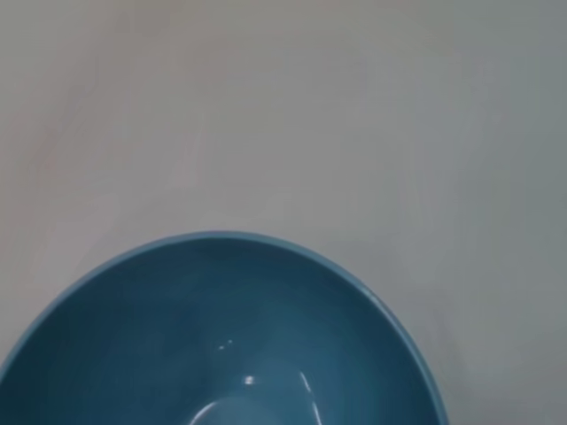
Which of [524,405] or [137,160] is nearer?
[524,405]

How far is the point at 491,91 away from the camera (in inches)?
11.79

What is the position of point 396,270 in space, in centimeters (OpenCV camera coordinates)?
(5.3, 2.8, 26.8)

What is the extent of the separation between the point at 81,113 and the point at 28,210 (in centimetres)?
6.4

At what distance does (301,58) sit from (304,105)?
33 mm

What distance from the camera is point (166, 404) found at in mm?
249

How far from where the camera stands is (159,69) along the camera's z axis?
323 millimetres

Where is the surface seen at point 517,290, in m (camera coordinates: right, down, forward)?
(0.110, 0.037, 0.260)

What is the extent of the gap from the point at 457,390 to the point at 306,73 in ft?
0.619

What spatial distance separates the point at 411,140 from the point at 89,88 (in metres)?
0.191

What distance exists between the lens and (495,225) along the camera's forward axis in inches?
10.67

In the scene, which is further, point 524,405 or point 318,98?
point 318,98

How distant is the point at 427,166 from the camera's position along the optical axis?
28.6 cm

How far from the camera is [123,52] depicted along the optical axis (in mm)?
330

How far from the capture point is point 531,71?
303 millimetres

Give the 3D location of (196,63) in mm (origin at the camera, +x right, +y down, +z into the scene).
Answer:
(-56, -90, 323)

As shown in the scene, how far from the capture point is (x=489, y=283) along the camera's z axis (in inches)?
10.30

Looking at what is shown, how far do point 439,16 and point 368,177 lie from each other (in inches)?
4.50

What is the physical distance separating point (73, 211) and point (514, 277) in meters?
0.230

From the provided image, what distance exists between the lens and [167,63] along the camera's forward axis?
0.324 m

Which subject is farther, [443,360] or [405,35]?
[405,35]
